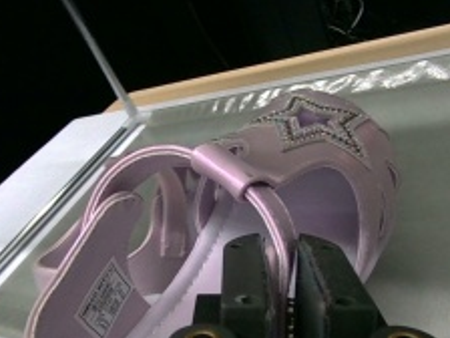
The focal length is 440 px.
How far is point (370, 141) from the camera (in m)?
0.152
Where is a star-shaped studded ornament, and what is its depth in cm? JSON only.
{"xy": [310, 121], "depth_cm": 14.4}
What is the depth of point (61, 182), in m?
0.431
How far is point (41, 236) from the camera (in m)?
0.362
